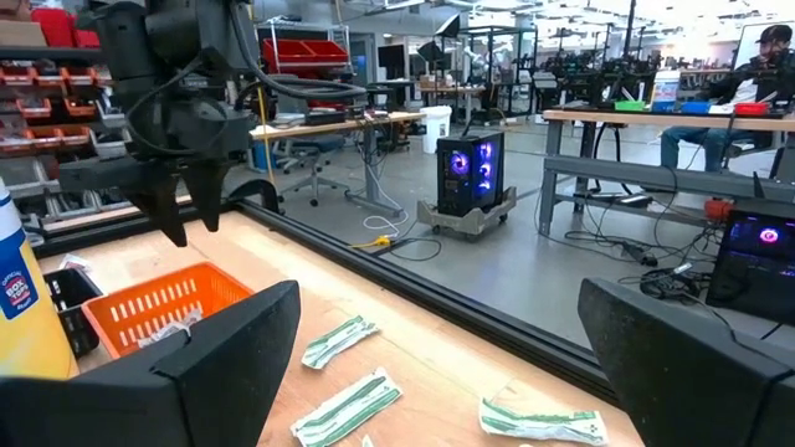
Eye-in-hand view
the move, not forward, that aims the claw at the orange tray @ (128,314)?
That's 258 mm left and 150 mm down.
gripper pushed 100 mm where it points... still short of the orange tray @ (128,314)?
yes
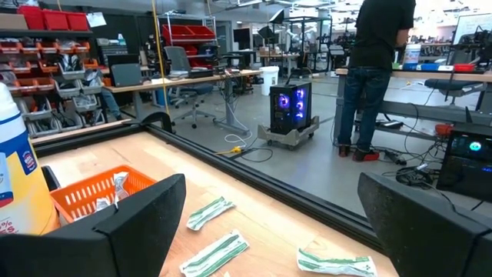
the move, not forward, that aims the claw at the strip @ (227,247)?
That's 36 mm left and 190 mm down.
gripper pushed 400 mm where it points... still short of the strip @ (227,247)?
no
